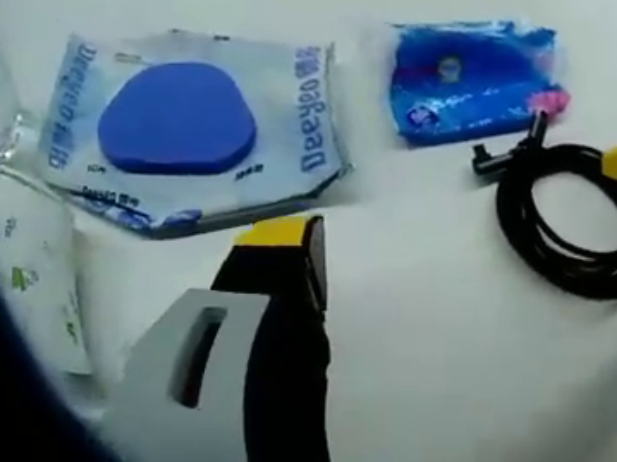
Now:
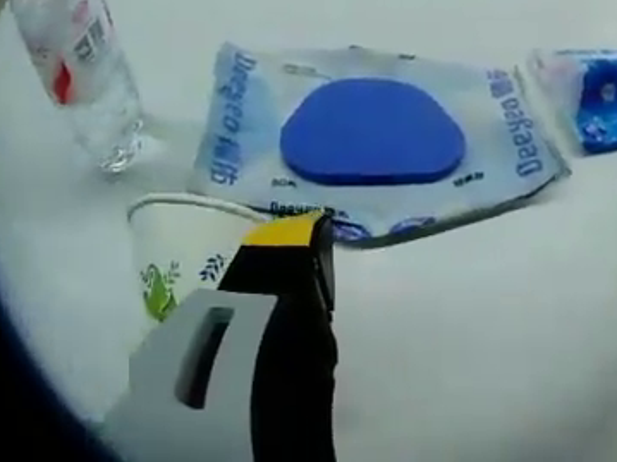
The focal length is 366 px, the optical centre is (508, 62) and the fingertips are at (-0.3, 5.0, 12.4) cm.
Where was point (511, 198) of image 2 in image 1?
[288, 196]
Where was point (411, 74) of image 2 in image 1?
[224, 56]
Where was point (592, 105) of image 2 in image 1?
[425, 86]
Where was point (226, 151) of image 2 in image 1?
[61, 138]
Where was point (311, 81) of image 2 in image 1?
[134, 68]
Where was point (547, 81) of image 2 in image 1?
[373, 58]
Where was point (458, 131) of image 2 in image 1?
[250, 117]
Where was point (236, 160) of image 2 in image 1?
[68, 146]
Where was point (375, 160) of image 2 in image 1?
[169, 148]
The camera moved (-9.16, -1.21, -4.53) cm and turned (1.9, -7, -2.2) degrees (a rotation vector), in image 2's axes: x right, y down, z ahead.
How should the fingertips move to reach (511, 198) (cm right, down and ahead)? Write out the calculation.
Match in image 1: (288, 196)
Lens distortion: too large to triangulate
Estimated depth ≈ 19.9 cm
Right of the camera ≈ 0.2 cm
Down from the camera ≈ 7.8 cm
From the fingertips = (right, down, depth) - fingertips = (0.2, 7.8, 19.9) - (-0.3, 5.0, 12.4) = (0.5, 2.8, 7.5) cm
Between the fingers? no
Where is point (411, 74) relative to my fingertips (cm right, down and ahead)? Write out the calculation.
Match in image 1: (224, 56)
Lens distortion: too large to triangulate
Estimated depth ≈ 24.4 cm
Right of the camera = (x - centre x) · depth / focal length = (411 - 508) · 24.4 / 366 = -6.5 cm
Down from the camera = (y - centre y) · depth / focal length = (74 - 62) · 24.4 / 366 = 0.8 cm
From the fingertips = (right, down, depth) - fingertips = (-6.5, 0.8, 24.4) - (-0.3, 5.0, 12.4) = (-6.2, -4.2, 12.0) cm
Between the fingers? no
